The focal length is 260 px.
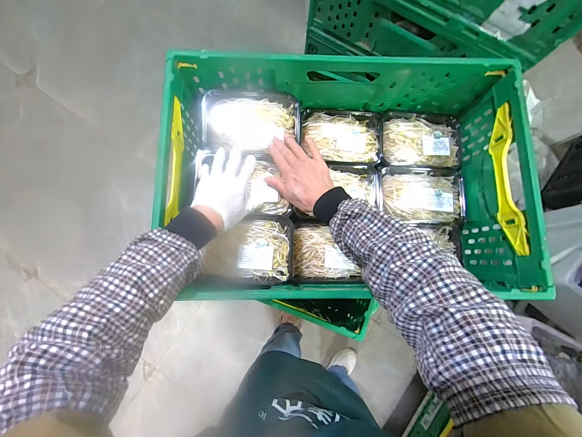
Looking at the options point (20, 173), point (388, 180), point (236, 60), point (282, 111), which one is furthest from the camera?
point (20, 173)

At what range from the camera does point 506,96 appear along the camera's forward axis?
463 millimetres

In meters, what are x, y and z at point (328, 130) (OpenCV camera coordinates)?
(0.083, -0.192, 0.567)

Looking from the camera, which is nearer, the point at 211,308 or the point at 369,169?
the point at 369,169

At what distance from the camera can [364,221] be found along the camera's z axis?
0.35 meters

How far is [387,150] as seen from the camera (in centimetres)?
57.3

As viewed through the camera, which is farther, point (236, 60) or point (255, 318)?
point (255, 318)

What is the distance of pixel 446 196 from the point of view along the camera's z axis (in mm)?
552

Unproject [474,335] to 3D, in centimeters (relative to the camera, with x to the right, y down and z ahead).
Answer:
(15.5, 9.8, 21.8)

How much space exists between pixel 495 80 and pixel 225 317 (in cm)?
137.5

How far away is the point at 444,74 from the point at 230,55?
0.39m

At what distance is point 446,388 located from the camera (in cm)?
21.9

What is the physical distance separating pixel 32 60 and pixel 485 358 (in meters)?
2.41

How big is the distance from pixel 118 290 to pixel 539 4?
2.929ft

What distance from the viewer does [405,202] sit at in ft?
1.82

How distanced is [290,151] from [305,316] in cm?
37.9

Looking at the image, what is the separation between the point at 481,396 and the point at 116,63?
6.644 ft

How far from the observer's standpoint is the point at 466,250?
1.888 ft

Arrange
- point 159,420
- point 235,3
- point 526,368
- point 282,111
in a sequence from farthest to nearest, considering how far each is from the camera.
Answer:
1. point 235,3
2. point 159,420
3. point 282,111
4. point 526,368

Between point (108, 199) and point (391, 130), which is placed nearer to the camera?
point (391, 130)

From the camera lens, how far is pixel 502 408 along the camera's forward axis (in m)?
0.19

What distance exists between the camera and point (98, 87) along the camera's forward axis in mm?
1517

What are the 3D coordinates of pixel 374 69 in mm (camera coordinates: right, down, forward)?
(147, -260, 454)
